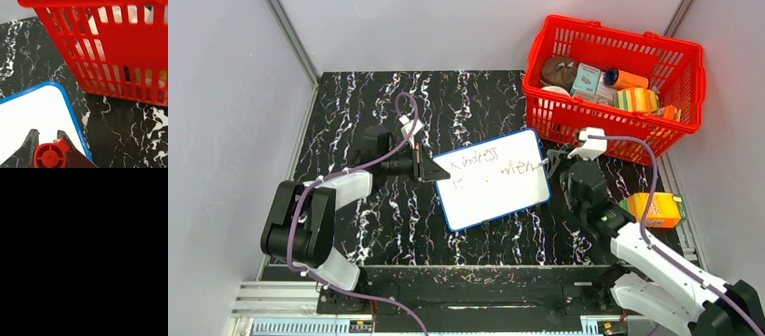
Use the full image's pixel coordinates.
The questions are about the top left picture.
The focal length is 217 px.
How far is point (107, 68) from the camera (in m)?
0.319
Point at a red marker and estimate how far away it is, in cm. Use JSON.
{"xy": [50, 158], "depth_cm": 9.4}
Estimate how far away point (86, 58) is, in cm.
31.1
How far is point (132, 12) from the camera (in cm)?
22.8
